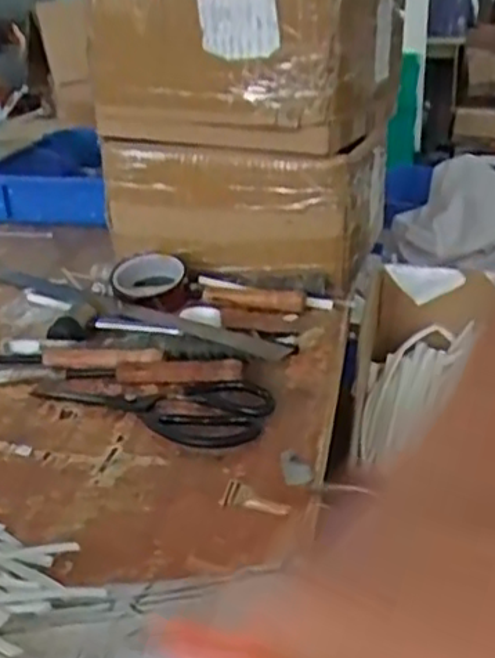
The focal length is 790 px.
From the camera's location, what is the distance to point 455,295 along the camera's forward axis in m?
1.056

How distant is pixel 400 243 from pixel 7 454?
88.18 inches

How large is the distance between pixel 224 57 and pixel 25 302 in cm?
40.0

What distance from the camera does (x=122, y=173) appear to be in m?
1.097

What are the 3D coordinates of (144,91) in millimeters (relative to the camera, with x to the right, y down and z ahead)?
(-136, -315, 1094)

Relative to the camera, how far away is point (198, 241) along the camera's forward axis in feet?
3.632

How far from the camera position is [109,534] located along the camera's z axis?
0.570 meters

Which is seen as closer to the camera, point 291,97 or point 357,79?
point 291,97

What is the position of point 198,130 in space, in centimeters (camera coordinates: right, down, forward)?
(-6.5, -26.5, 109.3)

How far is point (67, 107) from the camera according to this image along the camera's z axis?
1.998 metres

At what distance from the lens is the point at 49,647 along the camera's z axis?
1.524ft

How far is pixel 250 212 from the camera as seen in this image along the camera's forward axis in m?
1.076

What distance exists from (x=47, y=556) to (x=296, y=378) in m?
0.352

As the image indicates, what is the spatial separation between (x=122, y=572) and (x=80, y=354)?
36.3cm

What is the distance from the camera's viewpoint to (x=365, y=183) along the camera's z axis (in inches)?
44.45

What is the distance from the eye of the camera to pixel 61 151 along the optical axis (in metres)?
1.843

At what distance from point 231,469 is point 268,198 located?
508 mm

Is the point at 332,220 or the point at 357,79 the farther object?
the point at 357,79

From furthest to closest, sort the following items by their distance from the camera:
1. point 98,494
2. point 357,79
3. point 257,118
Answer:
point 357,79 → point 257,118 → point 98,494

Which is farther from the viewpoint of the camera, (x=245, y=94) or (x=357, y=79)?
(x=357, y=79)

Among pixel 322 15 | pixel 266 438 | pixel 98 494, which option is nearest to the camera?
pixel 98 494

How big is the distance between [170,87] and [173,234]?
18.8 cm

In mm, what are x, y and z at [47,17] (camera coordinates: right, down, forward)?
(-437, -681, 1827)
